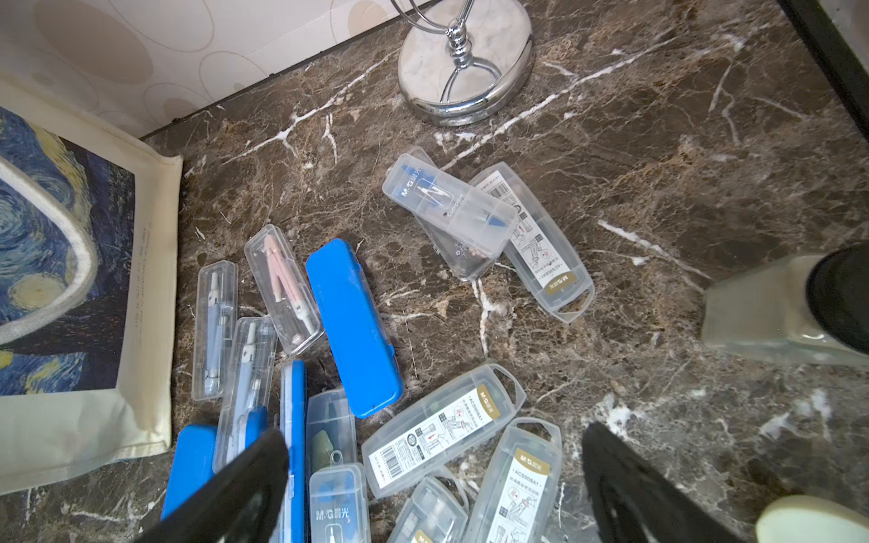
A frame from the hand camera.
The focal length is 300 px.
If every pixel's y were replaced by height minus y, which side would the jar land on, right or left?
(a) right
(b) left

(a) right

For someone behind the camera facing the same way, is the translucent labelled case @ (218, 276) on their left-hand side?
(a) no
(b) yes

(b) yes

